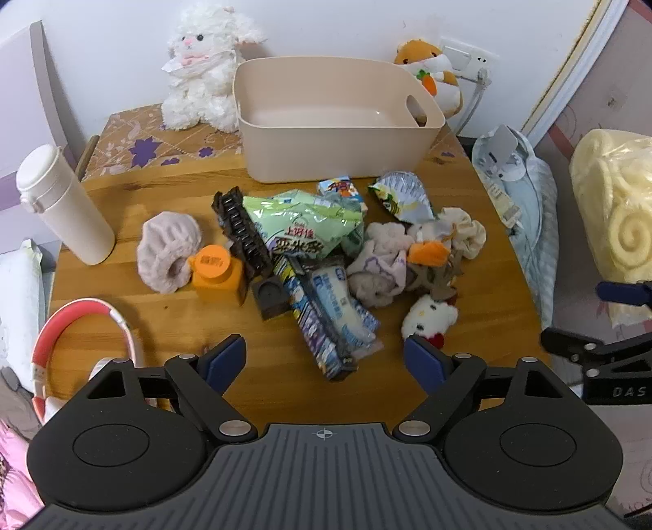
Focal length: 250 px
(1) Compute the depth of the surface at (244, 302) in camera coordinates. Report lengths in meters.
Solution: 0.27
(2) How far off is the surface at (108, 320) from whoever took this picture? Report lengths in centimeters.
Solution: 23
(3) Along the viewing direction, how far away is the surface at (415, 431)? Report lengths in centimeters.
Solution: 5
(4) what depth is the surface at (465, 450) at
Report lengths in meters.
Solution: 0.04
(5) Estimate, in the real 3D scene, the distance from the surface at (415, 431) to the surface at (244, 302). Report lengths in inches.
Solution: 10
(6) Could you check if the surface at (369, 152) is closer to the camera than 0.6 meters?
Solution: yes
